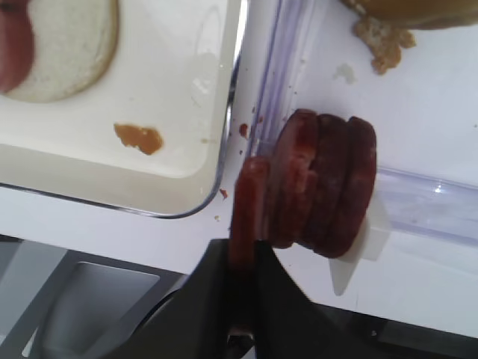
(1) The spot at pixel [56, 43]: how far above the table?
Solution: roughly 1.5 centimeters
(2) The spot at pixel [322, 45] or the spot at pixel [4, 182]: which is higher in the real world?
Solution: the spot at pixel [4, 182]
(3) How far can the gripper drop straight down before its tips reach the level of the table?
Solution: roughly 8.3 centimeters
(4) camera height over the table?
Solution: roughly 17.3 centimeters
